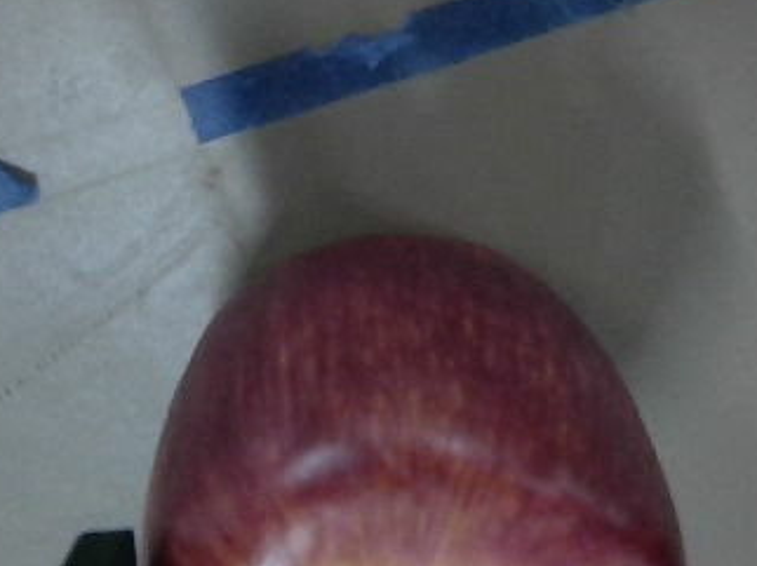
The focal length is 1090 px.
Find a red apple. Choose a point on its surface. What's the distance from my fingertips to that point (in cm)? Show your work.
Where the fingertips would meet: pixel (463, 548), depth ≈ 16.0 cm
Red apple: pixel (412, 520), depth ≈ 12.7 cm
Ahead = object depth − fingertip depth = 12.7 − 16.0 = -3.3 cm
Right of the fingertips ≈ -0.8 cm
Down from the fingertips ≈ -1.5 cm
Total distance = √(ahead² + right² + down²) = √((-3.3)² + (-0.8)² + (-1.5)²) = 3.7 cm
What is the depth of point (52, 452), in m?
0.203
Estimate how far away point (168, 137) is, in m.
0.178
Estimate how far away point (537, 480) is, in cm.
12.7
